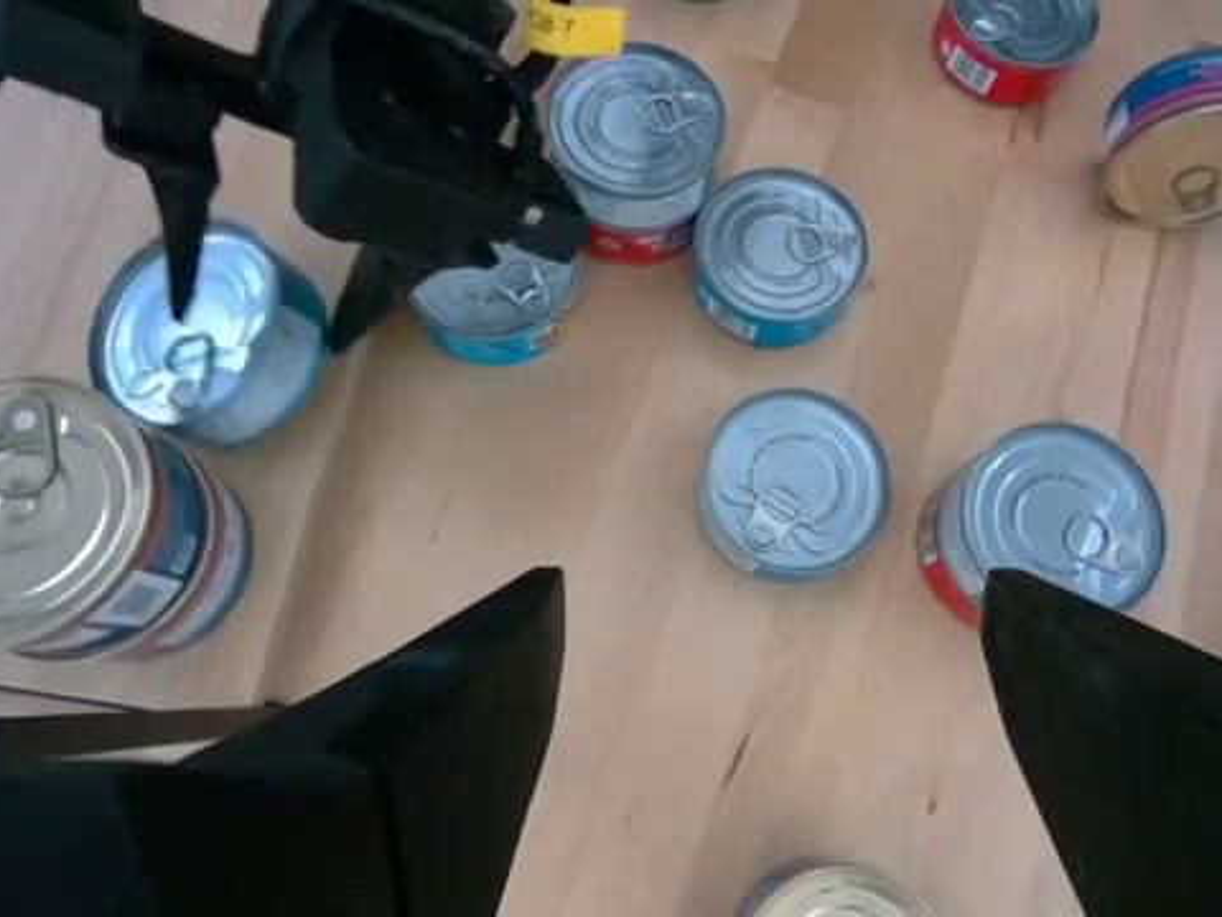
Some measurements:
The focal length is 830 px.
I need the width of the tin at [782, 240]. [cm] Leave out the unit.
8
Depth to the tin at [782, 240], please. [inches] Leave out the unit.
16
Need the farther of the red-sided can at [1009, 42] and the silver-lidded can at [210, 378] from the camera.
red-sided can
